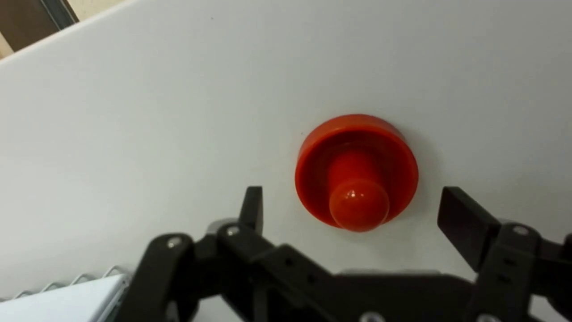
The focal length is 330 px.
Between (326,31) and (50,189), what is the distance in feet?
0.75

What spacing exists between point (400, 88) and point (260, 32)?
0.275ft

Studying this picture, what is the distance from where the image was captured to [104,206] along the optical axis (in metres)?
0.25

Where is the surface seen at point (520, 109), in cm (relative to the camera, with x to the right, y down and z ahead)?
(13.0, -3.0, 18.4)

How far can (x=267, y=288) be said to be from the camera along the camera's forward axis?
93 mm

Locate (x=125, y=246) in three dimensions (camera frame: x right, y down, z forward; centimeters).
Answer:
(-13.0, 6.7, 26.1)

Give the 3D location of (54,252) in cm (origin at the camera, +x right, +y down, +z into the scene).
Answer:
(-19.5, 7.5, 27.3)

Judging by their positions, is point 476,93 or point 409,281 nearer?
point 409,281

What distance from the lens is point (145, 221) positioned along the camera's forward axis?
0.814 feet

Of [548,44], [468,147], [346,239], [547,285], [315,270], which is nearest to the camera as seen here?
[315,270]

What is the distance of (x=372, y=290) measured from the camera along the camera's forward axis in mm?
88

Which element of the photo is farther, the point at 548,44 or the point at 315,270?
the point at 548,44

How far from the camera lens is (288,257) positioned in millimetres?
93

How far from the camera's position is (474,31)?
6.62 inches

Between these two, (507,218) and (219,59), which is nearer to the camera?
(219,59)

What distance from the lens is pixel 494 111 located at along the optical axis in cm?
18.6

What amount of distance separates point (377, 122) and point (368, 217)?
0.06 metres

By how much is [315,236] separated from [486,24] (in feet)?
0.54

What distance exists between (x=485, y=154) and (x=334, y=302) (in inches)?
6.63

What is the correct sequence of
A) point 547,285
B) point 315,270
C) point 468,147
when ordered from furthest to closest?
point 468,147 > point 547,285 > point 315,270

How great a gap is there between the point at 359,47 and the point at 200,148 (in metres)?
0.12

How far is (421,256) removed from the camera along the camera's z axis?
0.24 meters

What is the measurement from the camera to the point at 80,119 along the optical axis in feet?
0.70
